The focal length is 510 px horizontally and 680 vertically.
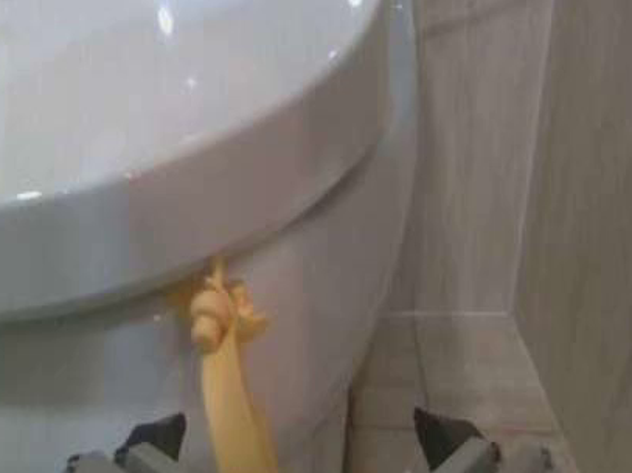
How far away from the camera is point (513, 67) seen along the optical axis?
0.797 m

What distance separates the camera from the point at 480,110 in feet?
2.674

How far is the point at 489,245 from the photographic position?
875 mm

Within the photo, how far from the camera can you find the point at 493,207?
85.5 centimetres

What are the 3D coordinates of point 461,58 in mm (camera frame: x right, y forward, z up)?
(222, 799, 205)

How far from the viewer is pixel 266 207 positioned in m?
0.196

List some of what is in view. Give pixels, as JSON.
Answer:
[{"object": "toilet bowl", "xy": [76, 393]}, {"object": "cord", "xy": [222, 360]}]

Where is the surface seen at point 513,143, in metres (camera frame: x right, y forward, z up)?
(0.311, 0.825, 0.110)

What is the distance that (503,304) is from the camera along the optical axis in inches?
35.54

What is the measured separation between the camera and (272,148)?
196 mm

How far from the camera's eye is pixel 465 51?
0.797 m
